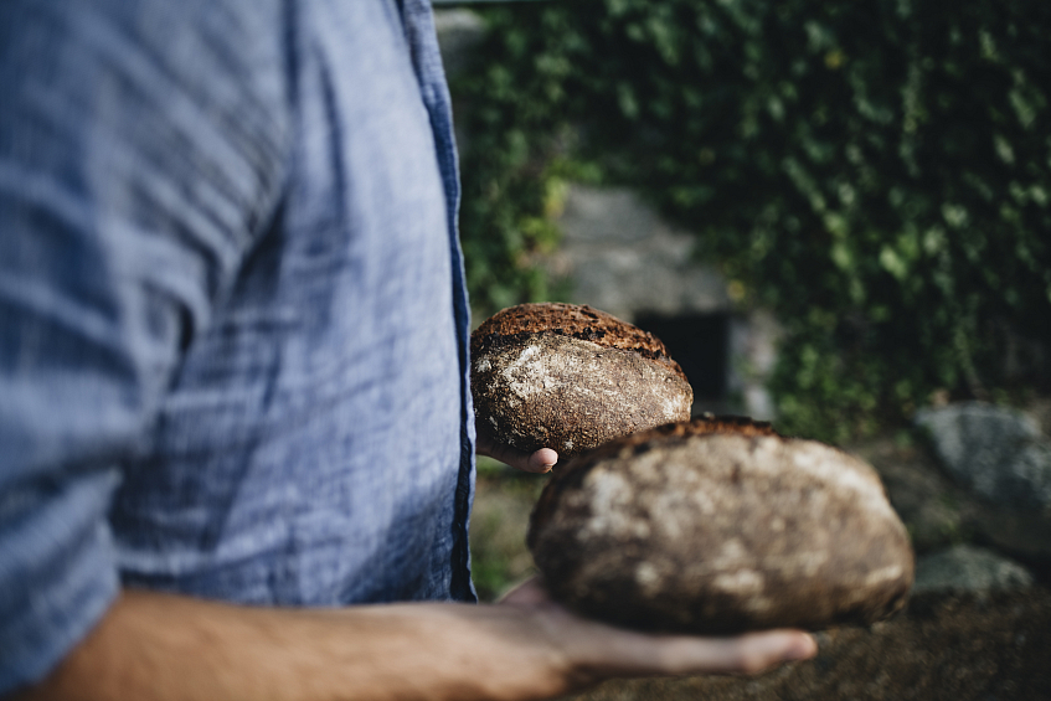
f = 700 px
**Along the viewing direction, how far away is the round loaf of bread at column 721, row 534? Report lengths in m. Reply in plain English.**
The distance between the lens and the round loaf of bread at column 721, row 534 is 0.418 m.

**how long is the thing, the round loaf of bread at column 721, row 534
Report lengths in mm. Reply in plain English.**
In real life, the round loaf of bread at column 721, row 534 is about 235 mm long.

